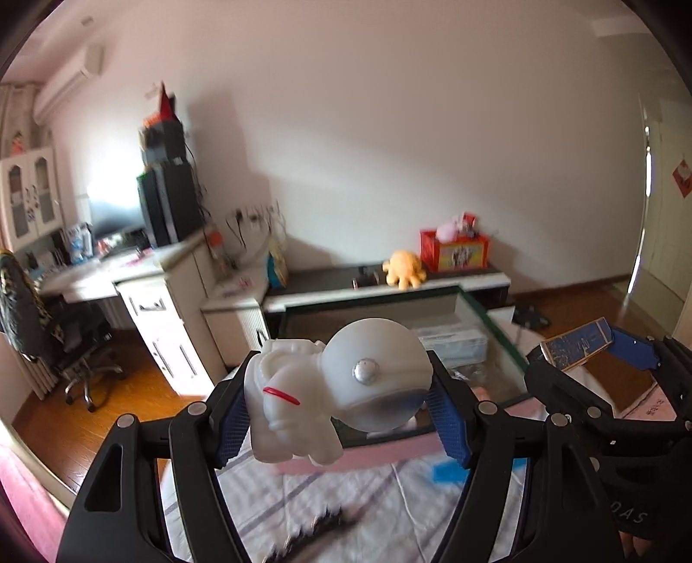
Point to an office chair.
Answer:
[65, 338]

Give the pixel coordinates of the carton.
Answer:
[575,349]

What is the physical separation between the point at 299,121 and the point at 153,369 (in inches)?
64.61

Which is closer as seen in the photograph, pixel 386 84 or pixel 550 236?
pixel 386 84

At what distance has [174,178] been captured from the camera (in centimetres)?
94.5

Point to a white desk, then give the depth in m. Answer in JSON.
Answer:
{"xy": [152, 299], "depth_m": 0.875}

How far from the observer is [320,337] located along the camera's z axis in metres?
0.40

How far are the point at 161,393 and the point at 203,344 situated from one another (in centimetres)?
49.7

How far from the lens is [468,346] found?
0.27 m

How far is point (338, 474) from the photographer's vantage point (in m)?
0.21

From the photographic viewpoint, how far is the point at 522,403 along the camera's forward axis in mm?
198

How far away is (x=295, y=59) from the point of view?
3.136 feet

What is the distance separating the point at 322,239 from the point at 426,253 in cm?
53.8

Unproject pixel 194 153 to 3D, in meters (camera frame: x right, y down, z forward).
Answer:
(-0.758, -0.687, 1.125)

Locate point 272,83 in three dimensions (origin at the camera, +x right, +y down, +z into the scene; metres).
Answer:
(-0.328, -0.987, 1.008)

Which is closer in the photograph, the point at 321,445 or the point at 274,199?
the point at 321,445

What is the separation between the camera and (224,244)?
132.4 centimetres

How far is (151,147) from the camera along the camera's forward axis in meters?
0.84

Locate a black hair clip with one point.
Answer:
(320, 529)

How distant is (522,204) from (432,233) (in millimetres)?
675
